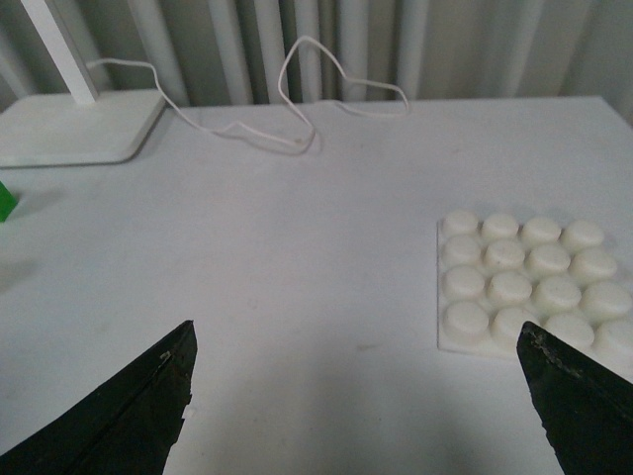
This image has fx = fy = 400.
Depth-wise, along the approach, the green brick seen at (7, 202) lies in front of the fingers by 0.280 m.
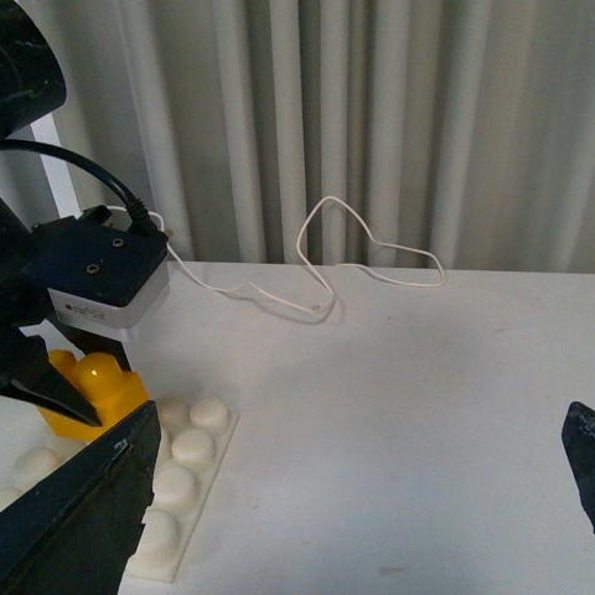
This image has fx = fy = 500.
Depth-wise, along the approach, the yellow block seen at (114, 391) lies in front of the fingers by 0.143 m.
